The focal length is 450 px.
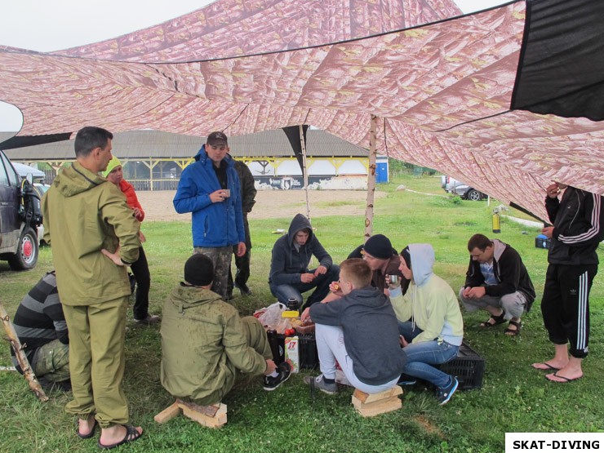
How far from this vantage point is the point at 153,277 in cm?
682

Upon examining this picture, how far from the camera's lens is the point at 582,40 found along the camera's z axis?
6.13ft

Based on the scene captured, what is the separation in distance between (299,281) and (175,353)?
1.96 m

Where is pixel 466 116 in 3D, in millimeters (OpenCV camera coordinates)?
(1026, -688, 2848)

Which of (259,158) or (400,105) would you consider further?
(259,158)

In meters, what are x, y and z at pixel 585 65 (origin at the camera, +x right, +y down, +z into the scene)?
(1.22, -0.69, 1.97)

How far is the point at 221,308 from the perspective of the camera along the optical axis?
2.80 meters

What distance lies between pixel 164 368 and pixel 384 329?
1.43 m

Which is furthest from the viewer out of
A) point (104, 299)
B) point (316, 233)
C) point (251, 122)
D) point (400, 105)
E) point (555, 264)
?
point (316, 233)

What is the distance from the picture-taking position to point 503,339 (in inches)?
174

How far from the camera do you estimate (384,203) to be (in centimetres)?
1968

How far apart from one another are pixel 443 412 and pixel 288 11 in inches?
111

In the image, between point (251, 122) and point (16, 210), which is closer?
point (251, 122)

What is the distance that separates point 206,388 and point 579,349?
2764 millimetres

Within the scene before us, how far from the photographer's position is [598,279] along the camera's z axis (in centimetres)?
710

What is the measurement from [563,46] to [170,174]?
31.3m

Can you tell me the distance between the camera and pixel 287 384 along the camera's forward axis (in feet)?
11.1

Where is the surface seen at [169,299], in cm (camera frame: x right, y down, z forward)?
(-87, 48, 297)

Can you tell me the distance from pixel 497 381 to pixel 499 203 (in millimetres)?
16159

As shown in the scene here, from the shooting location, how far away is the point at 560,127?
255 cm

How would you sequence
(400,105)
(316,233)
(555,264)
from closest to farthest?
1. (400,105)
2. (555,264)
3. (316,233)

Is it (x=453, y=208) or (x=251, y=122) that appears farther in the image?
(x=453, y=208)

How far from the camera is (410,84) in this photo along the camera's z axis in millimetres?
2634
